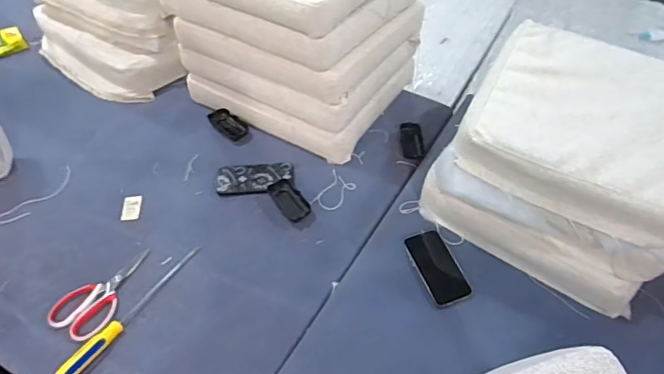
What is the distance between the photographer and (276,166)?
1.16 meters

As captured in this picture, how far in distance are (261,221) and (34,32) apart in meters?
1.01

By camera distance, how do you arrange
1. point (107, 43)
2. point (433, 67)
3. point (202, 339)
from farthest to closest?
point (433, 67)
point (107, 43)
point (202, 339)

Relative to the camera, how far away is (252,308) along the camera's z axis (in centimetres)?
92.2

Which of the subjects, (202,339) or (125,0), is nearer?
(202,339)

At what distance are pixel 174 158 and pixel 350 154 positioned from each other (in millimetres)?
412

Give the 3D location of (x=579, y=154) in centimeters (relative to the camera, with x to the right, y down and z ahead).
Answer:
(43.4, -5.8, 81.2)

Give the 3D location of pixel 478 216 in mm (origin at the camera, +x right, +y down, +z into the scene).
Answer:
(290, 59, 941)

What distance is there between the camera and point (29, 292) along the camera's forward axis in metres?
0.95

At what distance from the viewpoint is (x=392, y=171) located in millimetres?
1143

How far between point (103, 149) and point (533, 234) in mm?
984

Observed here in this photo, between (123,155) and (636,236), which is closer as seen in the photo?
(636,236)

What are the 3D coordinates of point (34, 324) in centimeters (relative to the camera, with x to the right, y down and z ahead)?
(-50.5, 23.5, 91.1)

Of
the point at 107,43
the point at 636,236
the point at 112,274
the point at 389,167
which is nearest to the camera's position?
the point at 636,236

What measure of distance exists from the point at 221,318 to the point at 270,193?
295 millimetres

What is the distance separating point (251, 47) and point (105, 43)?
0.50m

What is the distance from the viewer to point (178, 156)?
3.947 ft

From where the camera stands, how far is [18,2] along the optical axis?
5.399 ft

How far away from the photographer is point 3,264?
0.99 metres

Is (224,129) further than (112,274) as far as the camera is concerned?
Yes

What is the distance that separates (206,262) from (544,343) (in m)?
0.65

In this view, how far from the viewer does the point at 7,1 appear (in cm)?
164.6

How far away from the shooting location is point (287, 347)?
870mm
